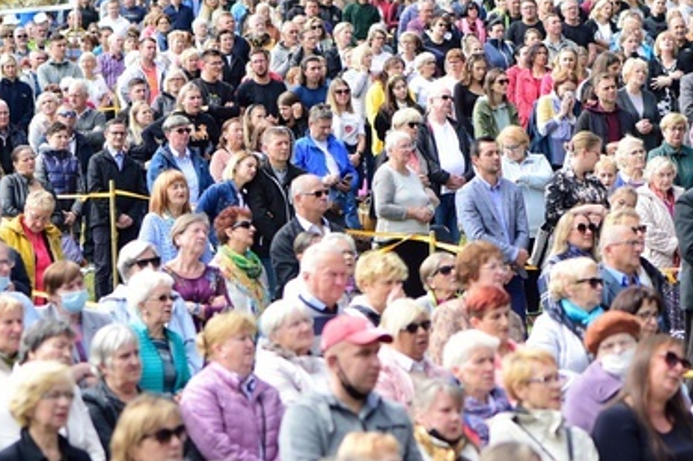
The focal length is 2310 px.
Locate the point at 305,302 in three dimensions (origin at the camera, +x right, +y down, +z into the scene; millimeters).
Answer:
(-196, 344, 11118)

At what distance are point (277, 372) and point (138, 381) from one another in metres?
0.59

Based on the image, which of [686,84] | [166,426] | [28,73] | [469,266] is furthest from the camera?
[28,73]

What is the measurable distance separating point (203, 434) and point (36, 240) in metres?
4.95

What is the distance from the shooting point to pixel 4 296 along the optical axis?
9.99m

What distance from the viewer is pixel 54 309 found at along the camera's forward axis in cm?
1100

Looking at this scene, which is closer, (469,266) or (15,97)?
(469,266)

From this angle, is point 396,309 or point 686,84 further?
point 686,84

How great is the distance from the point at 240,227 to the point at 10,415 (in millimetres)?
4211

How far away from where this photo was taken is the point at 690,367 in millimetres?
13062

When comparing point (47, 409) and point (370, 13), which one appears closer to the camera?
point (47, 409)

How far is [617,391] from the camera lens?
31.0 feet

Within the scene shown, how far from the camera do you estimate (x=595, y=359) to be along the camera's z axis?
9968mm

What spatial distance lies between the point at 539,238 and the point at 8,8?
1091 cm

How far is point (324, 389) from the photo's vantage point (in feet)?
31.0

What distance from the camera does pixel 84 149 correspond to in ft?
61.1

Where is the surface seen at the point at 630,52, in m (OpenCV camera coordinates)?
(2.65, -1.65, 21.41)

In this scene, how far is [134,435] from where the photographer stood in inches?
311

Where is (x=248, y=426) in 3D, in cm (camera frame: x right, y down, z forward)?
(-40, 79, 931)

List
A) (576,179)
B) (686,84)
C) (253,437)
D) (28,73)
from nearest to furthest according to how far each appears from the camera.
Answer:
(253,437), (576,179), (686,84), (28,73)

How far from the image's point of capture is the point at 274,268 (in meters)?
14.2

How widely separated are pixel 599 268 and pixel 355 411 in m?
3.79

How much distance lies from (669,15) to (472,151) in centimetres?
766
